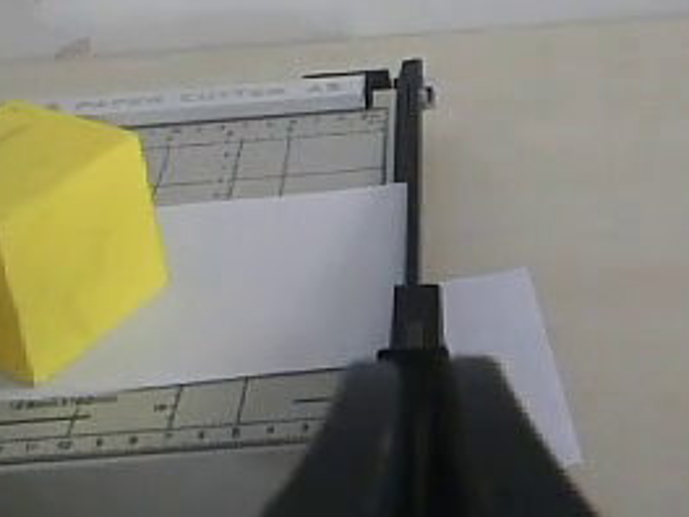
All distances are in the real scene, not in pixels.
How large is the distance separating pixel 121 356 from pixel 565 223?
0.197 m

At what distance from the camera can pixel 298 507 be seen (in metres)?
0.092

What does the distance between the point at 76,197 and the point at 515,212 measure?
203mm

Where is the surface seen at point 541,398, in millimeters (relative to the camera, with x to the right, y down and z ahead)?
(67, 47, 440)

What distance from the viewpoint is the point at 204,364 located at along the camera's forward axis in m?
0.416

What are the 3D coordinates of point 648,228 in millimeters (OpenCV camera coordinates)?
(123, -12, 515)

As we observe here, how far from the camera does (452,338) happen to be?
0.474m

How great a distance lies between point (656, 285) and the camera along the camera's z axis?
484 mm

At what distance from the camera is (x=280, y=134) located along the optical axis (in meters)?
0.535

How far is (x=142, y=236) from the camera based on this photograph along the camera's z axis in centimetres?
43.6

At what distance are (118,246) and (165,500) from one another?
8.6cm

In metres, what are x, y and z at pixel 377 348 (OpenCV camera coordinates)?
(0.010, 0.028, 0.410)

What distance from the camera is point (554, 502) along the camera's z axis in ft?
0.300

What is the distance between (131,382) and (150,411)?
1.6cm

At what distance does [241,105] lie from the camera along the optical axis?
0.553 m

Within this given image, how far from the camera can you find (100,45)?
72.3cm
